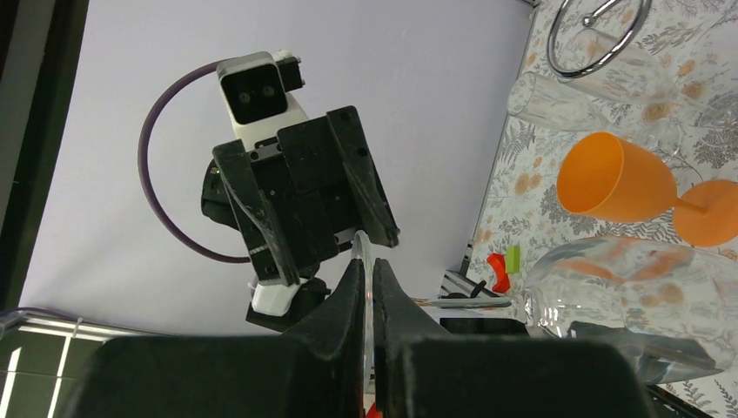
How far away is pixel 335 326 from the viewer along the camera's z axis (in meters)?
0.077

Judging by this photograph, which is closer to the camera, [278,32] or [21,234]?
[278,32]

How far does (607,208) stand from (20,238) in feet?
9.127

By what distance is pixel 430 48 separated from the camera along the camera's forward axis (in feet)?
2.988

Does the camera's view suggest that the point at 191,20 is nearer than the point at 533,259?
No

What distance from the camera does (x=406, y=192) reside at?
939 mm

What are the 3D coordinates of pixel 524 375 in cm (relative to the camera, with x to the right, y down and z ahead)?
(1.3, 1.3, 3.1)

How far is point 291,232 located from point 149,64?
74.8 centimetres

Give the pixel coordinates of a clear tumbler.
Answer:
(600, 84)

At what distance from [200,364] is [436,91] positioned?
0.962m

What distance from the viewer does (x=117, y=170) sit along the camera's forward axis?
2.634 ft

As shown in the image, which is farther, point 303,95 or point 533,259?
point 303,95

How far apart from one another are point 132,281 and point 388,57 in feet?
2.557

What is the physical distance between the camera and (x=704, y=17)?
46.8 cm

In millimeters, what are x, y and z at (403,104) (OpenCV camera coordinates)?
(75, -263, 912)

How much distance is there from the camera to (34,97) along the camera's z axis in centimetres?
201.7

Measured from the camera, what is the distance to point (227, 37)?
2.681 ft

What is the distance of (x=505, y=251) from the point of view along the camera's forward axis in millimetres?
756
